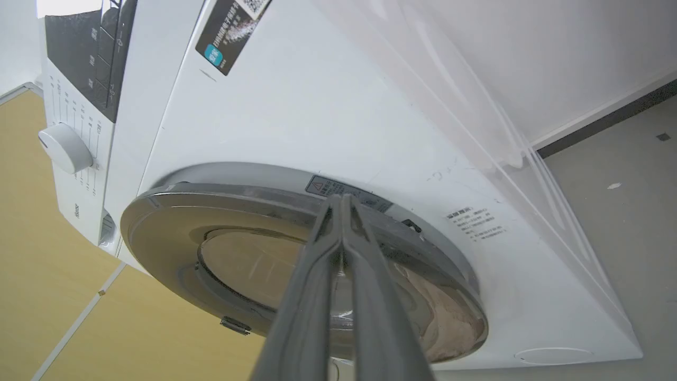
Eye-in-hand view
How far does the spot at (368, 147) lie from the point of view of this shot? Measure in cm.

18.8 centimetres.

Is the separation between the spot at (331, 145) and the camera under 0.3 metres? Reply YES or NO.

YES.

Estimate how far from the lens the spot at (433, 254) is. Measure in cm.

20.3 centimetres.

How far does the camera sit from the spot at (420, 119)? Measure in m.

0.165 metres.

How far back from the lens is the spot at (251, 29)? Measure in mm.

150 millimetres.

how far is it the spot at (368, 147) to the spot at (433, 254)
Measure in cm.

9.8 centimetres.

